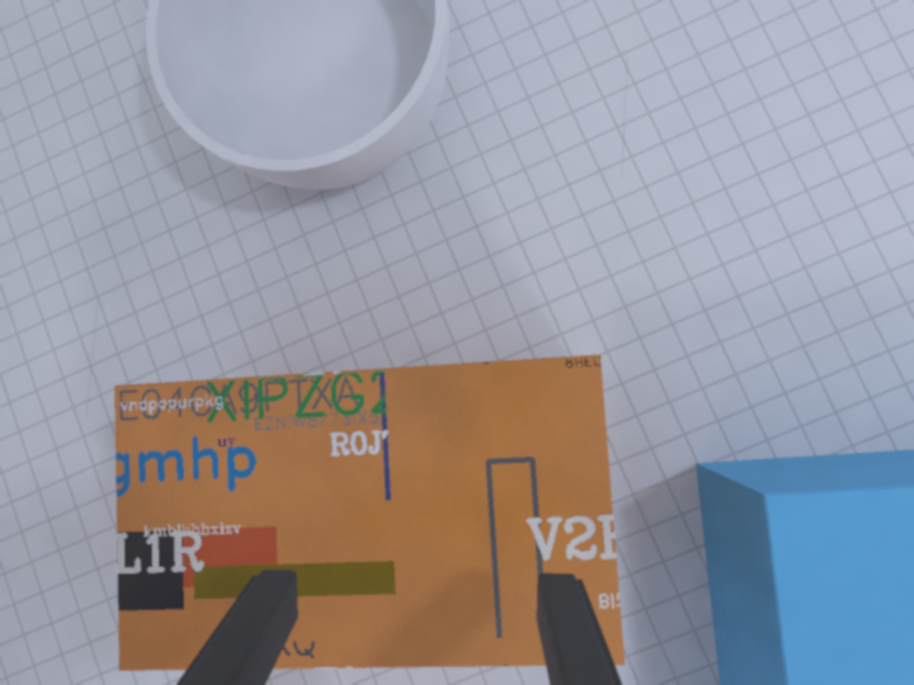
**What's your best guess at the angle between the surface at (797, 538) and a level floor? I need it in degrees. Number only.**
0

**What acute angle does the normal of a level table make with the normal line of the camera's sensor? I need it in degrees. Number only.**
7

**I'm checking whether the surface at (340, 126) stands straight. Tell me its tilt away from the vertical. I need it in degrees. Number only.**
90

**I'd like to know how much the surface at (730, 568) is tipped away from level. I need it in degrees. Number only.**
90

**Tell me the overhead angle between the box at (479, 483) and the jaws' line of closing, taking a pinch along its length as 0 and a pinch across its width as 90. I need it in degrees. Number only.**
4

